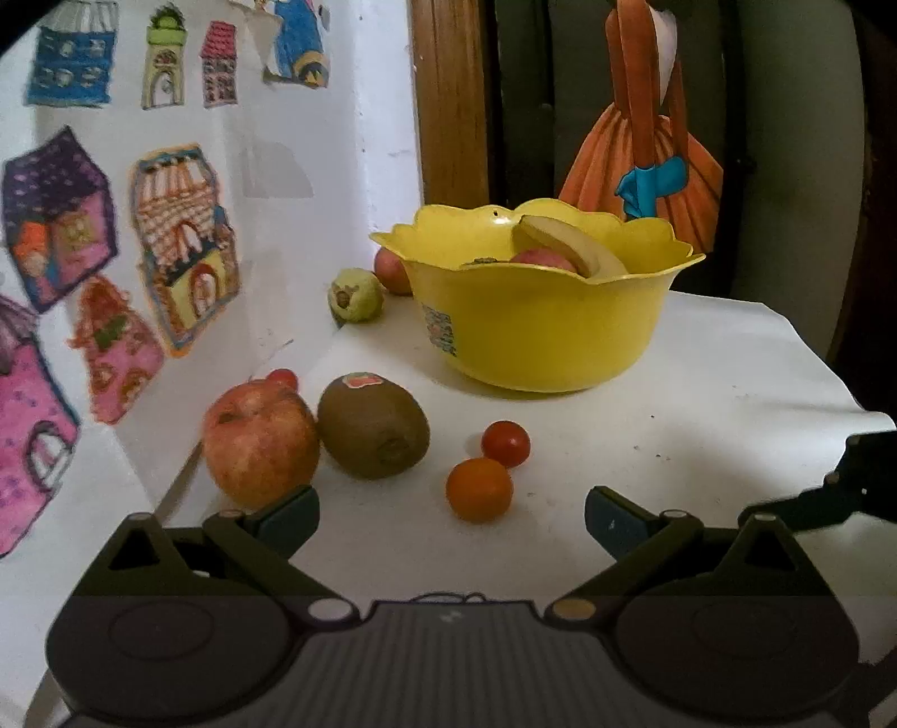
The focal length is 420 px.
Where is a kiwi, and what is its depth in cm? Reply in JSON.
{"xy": [371, 425], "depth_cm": 19.6}
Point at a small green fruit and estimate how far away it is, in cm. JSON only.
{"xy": [356, 294], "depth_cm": 37.3}
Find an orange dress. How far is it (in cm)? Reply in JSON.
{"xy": [630, 135], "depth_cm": 68.2}
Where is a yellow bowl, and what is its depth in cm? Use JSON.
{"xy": [512, 325], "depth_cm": 22.0}
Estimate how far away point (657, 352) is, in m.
0.32
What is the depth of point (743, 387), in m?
0.27
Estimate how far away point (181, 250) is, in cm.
17.5
